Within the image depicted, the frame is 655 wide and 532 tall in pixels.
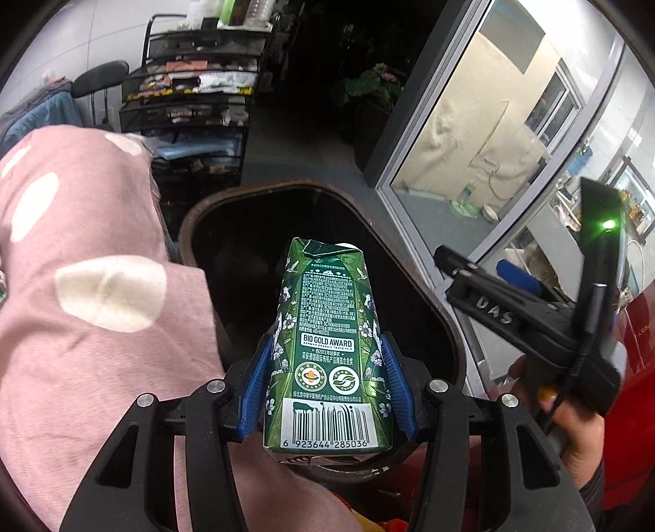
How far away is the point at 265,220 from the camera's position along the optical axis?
0.300 metres

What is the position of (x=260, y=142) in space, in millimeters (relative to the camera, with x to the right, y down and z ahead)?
(-503, -973, 1625)

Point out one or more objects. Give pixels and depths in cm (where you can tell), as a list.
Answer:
- brown bin (450, 327): 23.9 cm
- green carton (325, 348): 9.8 cm
- pink dotted cloth (82, 287)

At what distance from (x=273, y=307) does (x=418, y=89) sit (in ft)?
4.417

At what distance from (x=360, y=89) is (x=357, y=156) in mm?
566

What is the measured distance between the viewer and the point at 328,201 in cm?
31.0

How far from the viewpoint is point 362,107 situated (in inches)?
64.29

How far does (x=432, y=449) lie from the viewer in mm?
51

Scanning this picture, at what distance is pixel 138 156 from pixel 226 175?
1.196 feet

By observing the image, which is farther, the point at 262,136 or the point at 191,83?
the point at 262,136

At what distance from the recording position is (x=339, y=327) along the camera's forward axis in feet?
0.350

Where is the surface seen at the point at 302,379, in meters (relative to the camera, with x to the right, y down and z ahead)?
(-0.009, 0.039, 0.087)

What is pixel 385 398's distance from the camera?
0.285 feet

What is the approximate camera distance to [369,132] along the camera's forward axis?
1.670 m

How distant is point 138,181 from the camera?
0.679 feet

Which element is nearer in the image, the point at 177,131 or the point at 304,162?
the point at 177,131

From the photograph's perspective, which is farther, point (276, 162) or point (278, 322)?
point (276, 162)

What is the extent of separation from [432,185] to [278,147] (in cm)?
114.7
